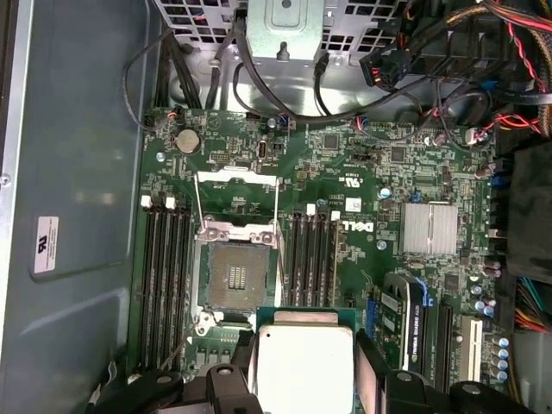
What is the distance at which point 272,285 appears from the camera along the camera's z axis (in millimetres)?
290

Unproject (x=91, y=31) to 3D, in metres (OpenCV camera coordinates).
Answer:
(-0.112, -0.112, 0.207)

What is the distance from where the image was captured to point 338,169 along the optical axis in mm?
294

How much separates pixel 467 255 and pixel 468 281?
2.3 cm

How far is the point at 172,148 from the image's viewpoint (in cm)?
29.7

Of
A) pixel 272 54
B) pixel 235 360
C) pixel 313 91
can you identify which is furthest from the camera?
pixel 313 91

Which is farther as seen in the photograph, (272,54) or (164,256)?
(164,256)

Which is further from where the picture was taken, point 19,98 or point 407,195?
point 407,195

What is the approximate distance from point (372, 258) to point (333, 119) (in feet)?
0.400

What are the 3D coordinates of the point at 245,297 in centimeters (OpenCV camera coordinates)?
(-2.4, 7.0, 28.8)

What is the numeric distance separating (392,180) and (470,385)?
0.210 metres

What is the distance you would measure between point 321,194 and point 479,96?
15.6 cm

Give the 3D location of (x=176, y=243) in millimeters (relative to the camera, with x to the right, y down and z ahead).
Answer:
(-84, 26, 292)

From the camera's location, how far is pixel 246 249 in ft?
0.947

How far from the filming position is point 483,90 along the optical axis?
0.917 feet

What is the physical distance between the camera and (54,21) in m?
0.169

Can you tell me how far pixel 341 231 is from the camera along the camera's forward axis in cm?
29.2

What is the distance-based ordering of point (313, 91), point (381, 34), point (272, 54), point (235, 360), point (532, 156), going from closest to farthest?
point (235, 360)
point (272, 54)
point (532, 156)
point (381, 34)
point (313, 91)

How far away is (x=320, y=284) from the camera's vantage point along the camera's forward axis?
288 millimetres

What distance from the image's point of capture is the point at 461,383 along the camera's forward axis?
4.15 inches

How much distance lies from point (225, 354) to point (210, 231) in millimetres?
103

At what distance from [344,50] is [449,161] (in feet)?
0.442

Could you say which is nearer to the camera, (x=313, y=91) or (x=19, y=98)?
(x=19, y=98)
